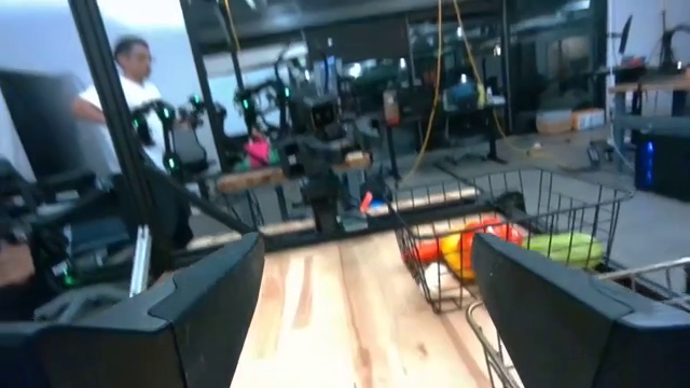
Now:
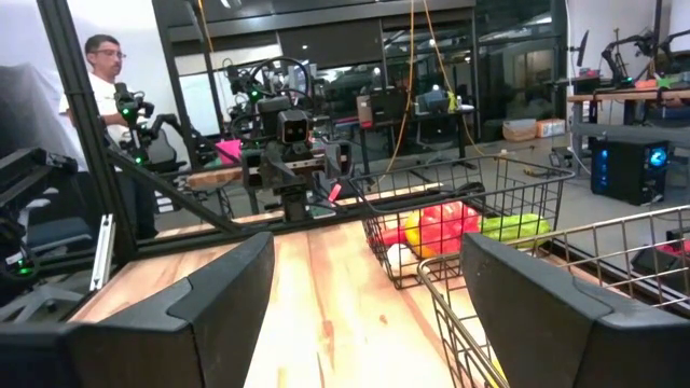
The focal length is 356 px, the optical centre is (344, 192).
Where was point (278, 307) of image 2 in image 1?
[313, 330]
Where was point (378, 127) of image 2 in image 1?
[406, 123]
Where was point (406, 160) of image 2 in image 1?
[435, 156]
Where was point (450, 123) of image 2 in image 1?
[479, 117]
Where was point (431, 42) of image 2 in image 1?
[459, 33]
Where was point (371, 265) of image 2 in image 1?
[407, 285]
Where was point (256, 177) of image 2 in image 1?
moved
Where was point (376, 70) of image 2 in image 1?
[402, 64]
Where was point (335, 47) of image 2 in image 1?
[361, 44]
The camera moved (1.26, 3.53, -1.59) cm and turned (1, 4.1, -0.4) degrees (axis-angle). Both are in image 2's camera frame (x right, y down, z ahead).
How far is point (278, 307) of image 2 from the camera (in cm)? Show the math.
In image 1: (313, 330)
Lens distortion: small
Corrected for the turn = (313, 330) rotated by (-1, -4.1, 0.4) degrees = (286, 338)
Parallax in y = 338 - 307 = 31 px
Pixels from centre = 338 - 192 = 146 px
Depth = (focal length * move down - pixels from centre * move ahead) / parallax = (356 * 3.53 - 146 * (-1.59)) / 31 = (1256.68 - (-232.14)) / 31 = 1488.82 / 31 = 48.0 cm
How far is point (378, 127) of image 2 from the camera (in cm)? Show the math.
In image 1: (406, 123)
Lens distortion: small
Corrected for the turn = (406, 123) rotated by (-1, -4.1, 0.4) degrees = (380, 130)
Parallax in y = 130 - 127 = 3 px, too small to triangulate
Estimated depth: about 384.1 cm
